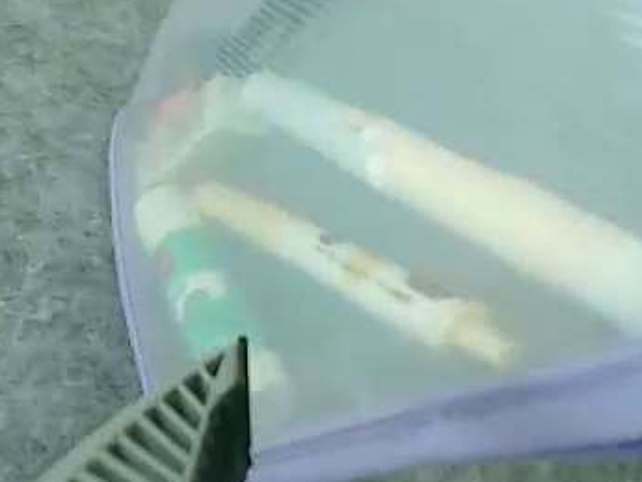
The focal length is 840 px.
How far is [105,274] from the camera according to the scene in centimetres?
26.4

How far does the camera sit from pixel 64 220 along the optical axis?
0.265m

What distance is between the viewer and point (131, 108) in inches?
10.87

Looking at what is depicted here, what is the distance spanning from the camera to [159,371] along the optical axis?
0.251 m

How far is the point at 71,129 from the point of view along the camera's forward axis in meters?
0.274

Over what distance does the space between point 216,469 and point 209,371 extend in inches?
0.75

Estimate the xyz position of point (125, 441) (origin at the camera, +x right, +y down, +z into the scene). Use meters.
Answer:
(-0.024, 0.025, 0.105)

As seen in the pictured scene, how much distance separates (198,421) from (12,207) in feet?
0.563

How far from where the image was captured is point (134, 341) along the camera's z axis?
0.854 ft

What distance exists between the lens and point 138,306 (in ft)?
0.857

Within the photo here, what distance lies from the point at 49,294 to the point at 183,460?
16.8 centimetres

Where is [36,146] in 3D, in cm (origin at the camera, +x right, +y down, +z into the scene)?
(-9.1, -3.0, 26.9)

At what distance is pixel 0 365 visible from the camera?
0.812ft

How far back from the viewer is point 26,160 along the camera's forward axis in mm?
266

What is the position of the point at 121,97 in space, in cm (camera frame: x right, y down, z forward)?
(-6.7, -4.8, 28.2)
